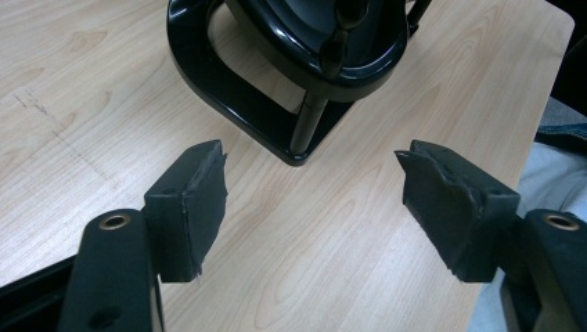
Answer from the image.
the spot at x=74, y=204 distance from viewpoint	217 millimeters
farther from viewpoint the spot at x=463, y=69 vs the spot at x=290, y=151	the spot at x=463, y=69
the spot at x=129, y=123 distance from viewpoint	255 millimeters
more distant of the spot at x=290, y=266 / the spot at x=532, y=293	the spot at x=290, y=266
distance camera to the spot at x=302, y=107	210 millimeters
3D distance between the spot at x=129, y=123 and the spot at x=290, y=151	139 millimeters
